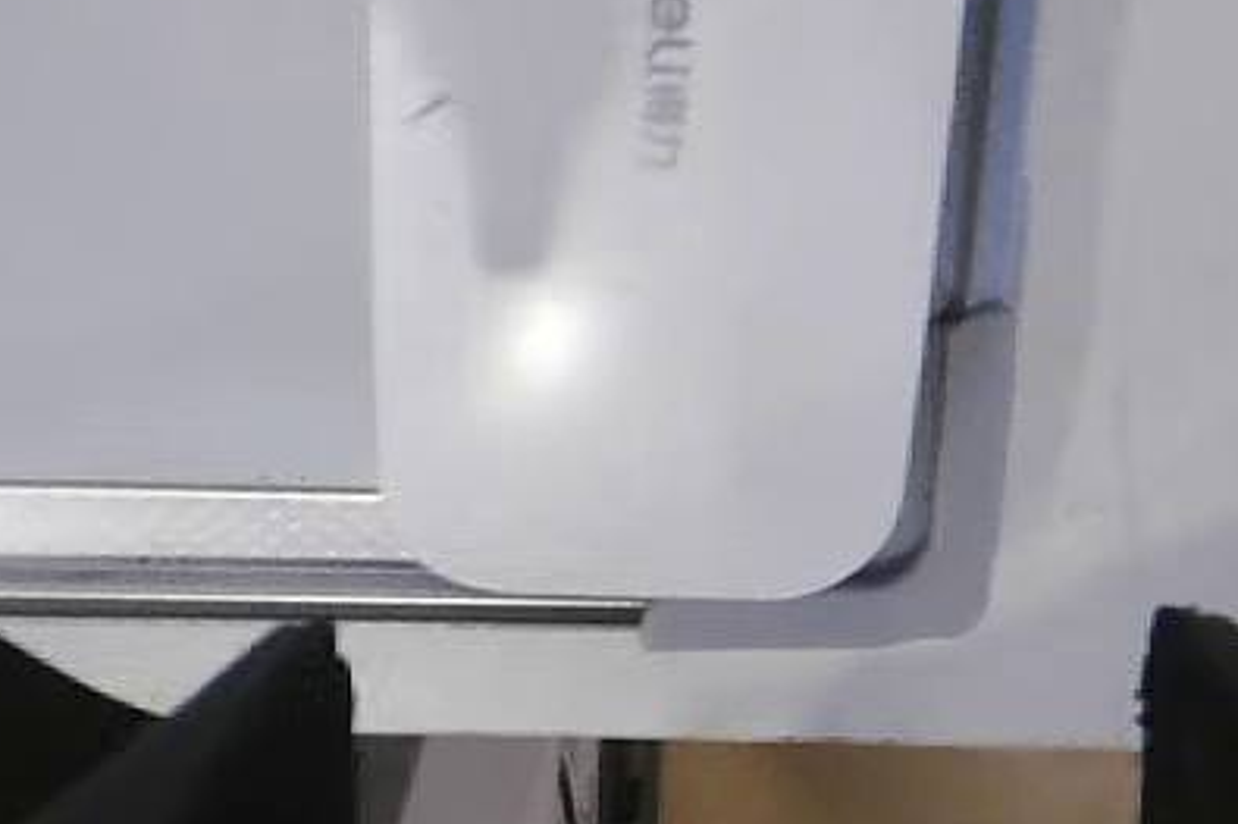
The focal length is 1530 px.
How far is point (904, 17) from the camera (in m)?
0.159
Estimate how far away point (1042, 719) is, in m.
0.236
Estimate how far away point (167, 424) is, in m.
0.203
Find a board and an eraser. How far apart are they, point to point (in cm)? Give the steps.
Board: at (61, 76), depth ≈ 19.1 cm
Eraser: at (659, 170), depth ≈ 16.2 cm
Gap in the image plane ≈ 7.7 cm
Depth gap = 19.1 - 16.2 = 2.9 cm
Distance = sqrt(gap in the image plane^2 + depth gap^2) = sqrt(7.7^2 + 2.9^2) = 8.2 cm
